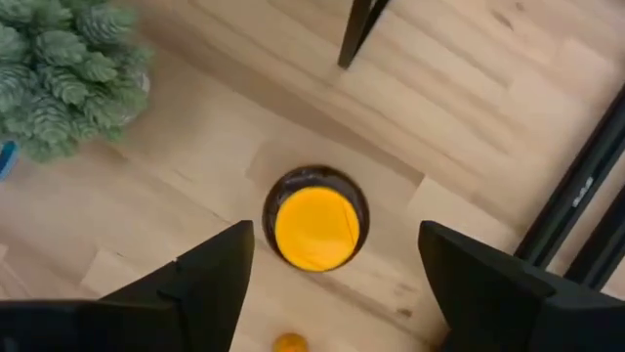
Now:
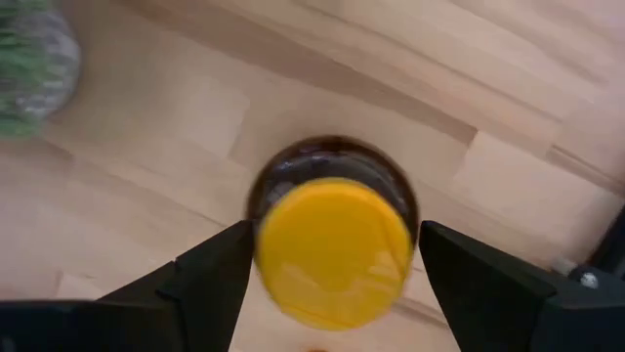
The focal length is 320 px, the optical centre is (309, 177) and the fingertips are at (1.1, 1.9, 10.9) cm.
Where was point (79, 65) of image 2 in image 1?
[147, 96]
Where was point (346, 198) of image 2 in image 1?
[327, 198]
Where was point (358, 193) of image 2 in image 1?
[336, 196]
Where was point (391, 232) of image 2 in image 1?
[352, 227]
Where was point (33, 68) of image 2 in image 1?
[136, 101]
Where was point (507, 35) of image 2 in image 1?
[445, 113]
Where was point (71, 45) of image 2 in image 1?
[147, 83]
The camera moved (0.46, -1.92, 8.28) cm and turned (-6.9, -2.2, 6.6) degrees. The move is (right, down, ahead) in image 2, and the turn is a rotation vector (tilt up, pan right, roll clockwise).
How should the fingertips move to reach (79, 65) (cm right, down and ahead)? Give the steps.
In image 1: (147, 96)
Lens distortion: small
Without the rotation = (147, 96) rotated by (6.9, 2.2, -6.6) degrees = (146, 75)
Parallax in x = 146 - 79 = 67 px
Pixels from centre = 146 - 309 = -163 px
Depth = (focal length * move right - pixels from centre * move ahead) / parallax = (320 * 0.46 - (-163) * 8.28) / 67 = (147.2 - (-1349.64)) / 67 = 1496.84 / 67 = 22.3 cm
Right of the camera: about -16.2 cm
Down from the camera: about -8.0 cm
From the fingertips = (right, down, depth) - fingertips = (-16.2, -8.0, 22.3) - (1.1, 1.9, 10.9) = (-17.3, -9.9, 11.4) cm
Between the fingers? no
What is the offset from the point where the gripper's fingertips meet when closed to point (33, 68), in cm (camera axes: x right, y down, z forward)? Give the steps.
In image 1: (136, 101)
Lens distortion: small
Without the rotation = (136, 101) rotated by (6.9, 2.2, -6.6) degrees = (136, 81)
Parallax in x = 136 - 33 = 103 px
Pixels from centre = 136 - 309 = -173 px
Depth = (focal length * move right - pixels from centre * move ahead) / parallax = (320 * 0.46 - (-173) * 8.28) / 103 = (147.2 - (-1432.44)) / 103 = 1579.64 / 103 = 15.3 cm
Right of the camera: about -13.4 cm
Down from the camera: about -5.3 cm
From the fingertips = (right, down, depth) - fingertips = (-13.4, -5.3, 15.3) - (1.1, 1.9, 10.9) = (-14.5, -7.2, 4.4) cm
Between the fingers? no
